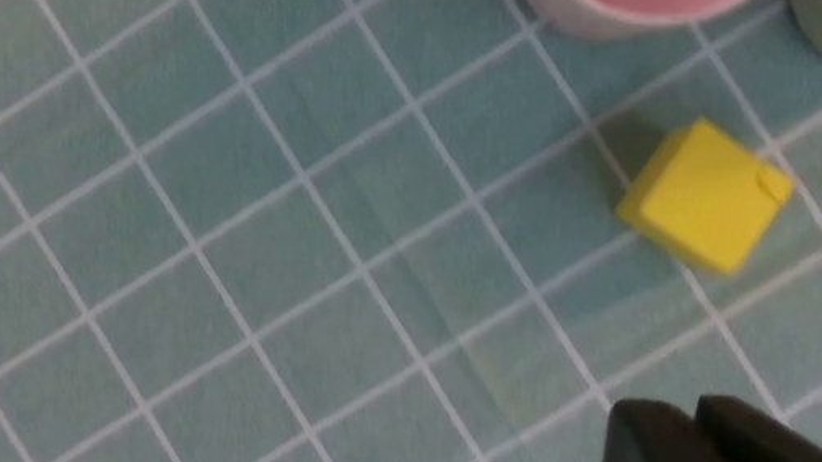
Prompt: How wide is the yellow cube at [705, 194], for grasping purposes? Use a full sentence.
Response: The yellow cube at [705, 194] is roughly 4.4 cm across.

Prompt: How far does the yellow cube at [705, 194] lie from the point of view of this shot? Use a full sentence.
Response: The camera is separated from the yellow cube at [705, 194] by 31.9 cm.

